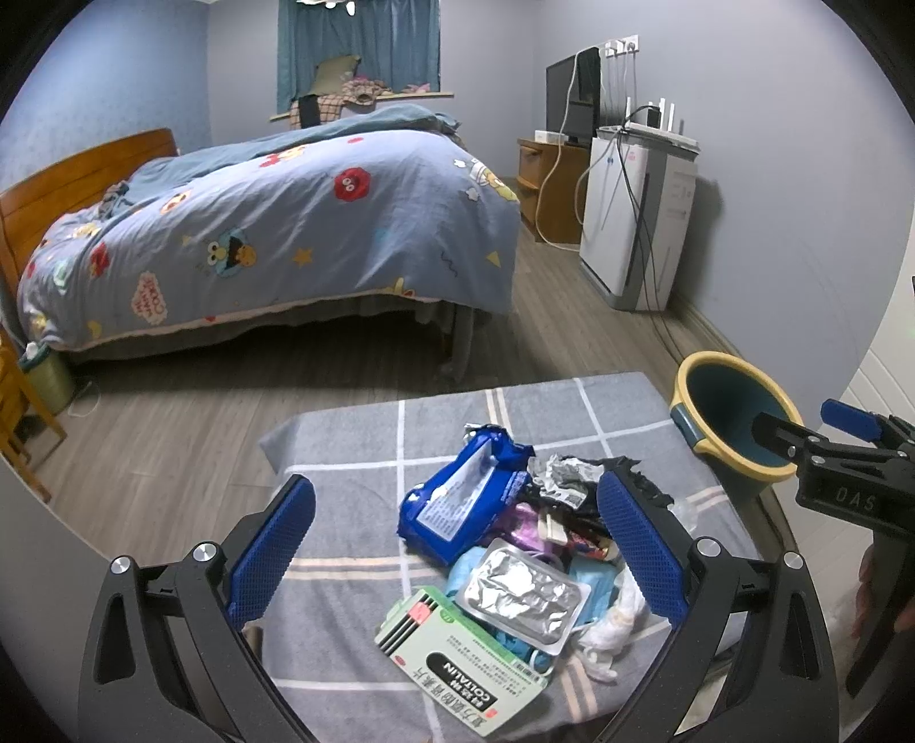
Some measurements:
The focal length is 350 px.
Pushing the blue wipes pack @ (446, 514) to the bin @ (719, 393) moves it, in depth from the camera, farther
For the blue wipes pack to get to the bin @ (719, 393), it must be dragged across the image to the right.
